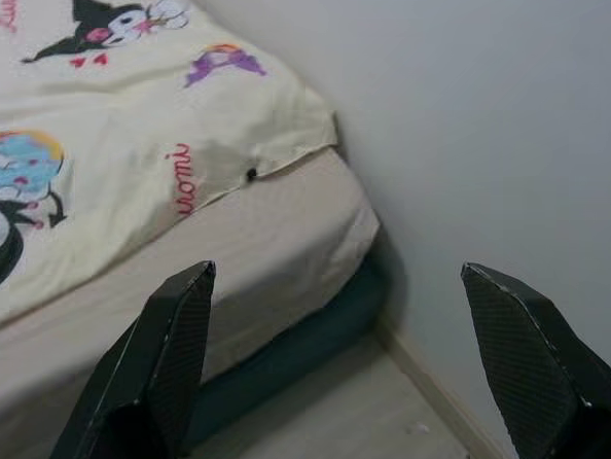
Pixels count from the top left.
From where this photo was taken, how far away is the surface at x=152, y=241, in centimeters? Looking through the camera, the surface at x=152, y=241 is about 50.8 cm away.
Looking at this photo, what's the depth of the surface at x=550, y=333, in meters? The surface at x=550, y=333 has a depth from the camera of 0.078 m.
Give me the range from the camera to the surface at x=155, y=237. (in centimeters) Measured from the camera, the surface at x=155, y=237 is 51.2 cm away.
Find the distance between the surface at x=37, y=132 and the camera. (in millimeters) From the lens, the surface at x=37, y=132 is about 546 mm away.
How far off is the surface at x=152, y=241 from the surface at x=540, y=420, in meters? Between the surface at x=540, y=420 and the surface at x=152, y=241, the distance is 0.489 m.
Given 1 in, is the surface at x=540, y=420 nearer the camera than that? No.
